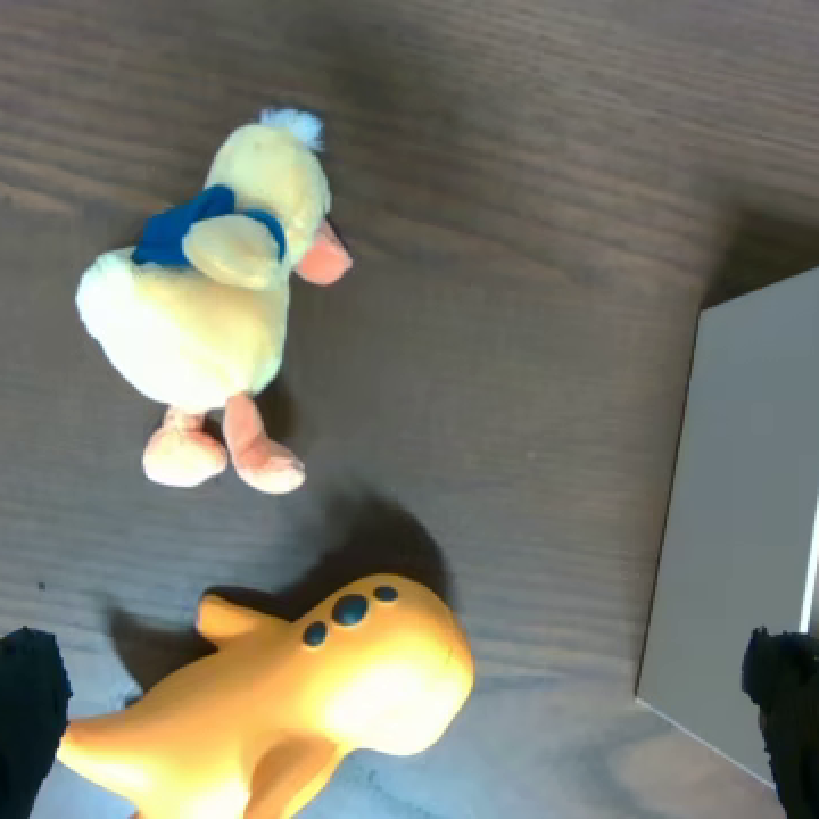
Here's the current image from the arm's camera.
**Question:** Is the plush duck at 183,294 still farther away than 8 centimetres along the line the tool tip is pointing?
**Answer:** yep

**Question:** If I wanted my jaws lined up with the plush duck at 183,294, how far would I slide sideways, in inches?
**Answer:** left by 3.0 inches

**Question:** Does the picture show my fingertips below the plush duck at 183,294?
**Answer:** yep

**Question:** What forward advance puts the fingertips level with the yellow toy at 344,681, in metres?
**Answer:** approx. 0.119 metres

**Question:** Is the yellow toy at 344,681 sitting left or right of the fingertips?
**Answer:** left

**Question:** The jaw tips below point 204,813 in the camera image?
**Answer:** nope

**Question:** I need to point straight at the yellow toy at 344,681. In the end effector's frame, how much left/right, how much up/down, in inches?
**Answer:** left by 0.8 inches, down by 4.9 inches

